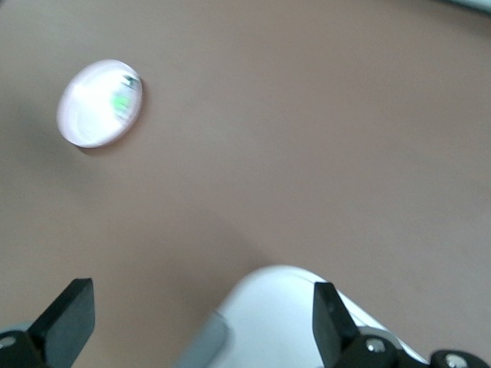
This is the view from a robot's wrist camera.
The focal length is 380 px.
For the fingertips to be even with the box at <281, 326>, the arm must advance 0.14 meters.
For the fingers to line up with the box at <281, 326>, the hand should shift 0.05 meters to the right.
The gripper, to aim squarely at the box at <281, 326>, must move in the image down.
